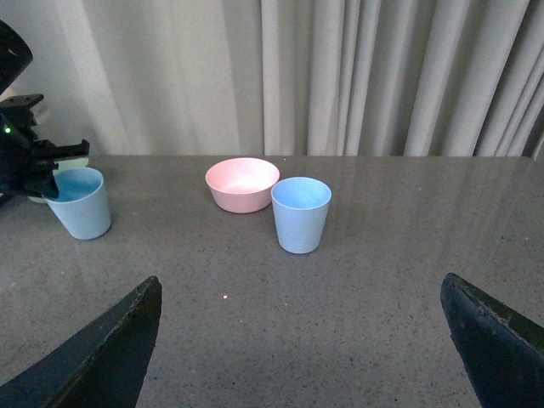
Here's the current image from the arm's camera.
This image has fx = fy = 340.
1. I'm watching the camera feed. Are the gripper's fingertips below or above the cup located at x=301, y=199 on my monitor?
below
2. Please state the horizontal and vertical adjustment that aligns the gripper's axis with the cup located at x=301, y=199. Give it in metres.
0.032 m to the right / 0.159 m down
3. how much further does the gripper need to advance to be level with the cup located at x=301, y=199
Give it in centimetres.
34.4 cm
